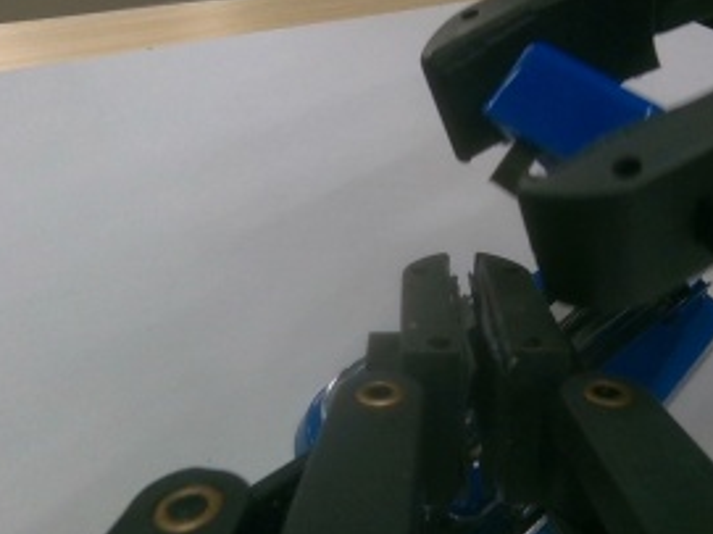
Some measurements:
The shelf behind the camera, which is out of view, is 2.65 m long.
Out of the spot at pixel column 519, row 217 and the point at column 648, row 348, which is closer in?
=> the point at column 648, row 348
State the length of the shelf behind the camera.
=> 2.65 m.
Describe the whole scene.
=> Dark gripper fingers reach in from the bottom over a plain, pale surface. At the upper right, another pair of dark jaws is around a glossy blue item, and more blue objects are partly hidden behind the grippers. A strip of light wood runs along the top left.
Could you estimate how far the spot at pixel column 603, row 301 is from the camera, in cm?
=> 6.9 cm
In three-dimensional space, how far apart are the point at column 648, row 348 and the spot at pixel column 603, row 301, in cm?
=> 9.7 cm
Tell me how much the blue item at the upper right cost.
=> Can't tell from the photo.
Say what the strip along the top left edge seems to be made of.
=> Light-coloured wood.
